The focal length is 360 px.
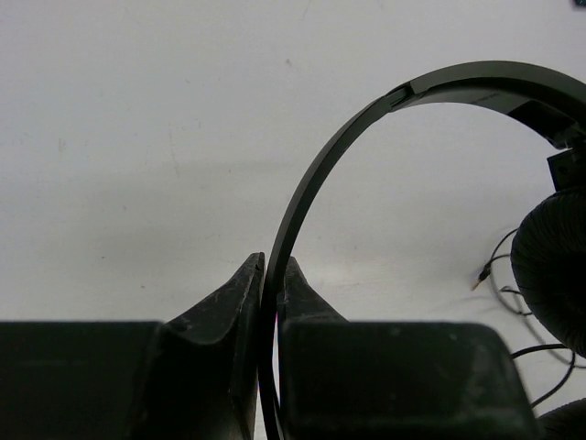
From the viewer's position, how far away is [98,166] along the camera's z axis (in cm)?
36.6

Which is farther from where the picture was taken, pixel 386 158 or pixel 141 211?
pixel 386 158

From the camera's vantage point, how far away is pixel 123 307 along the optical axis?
0.33 metres

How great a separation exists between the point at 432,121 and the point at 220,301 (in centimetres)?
43.7

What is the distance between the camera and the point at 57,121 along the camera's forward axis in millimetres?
372

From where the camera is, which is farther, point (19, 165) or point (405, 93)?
point (19, 165)

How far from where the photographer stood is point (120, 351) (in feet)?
0.11

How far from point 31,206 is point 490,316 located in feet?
1.59

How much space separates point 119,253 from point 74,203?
6.8cm

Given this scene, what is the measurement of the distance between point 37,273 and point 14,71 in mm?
224

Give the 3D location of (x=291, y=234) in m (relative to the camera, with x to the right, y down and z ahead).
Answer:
(0.002, 0.003, 0.107)

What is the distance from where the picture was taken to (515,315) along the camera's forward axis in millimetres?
394

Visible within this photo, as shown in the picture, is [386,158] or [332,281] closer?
[332,281]

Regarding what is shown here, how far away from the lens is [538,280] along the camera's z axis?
0.13 m

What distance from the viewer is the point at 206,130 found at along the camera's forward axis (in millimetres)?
397

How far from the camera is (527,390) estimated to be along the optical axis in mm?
371

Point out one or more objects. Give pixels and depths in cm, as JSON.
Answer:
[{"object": "small plug", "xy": [478, 283], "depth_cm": 39.8}]

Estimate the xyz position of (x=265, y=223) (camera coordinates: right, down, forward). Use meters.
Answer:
(-0.021, 0.000, 0.378)
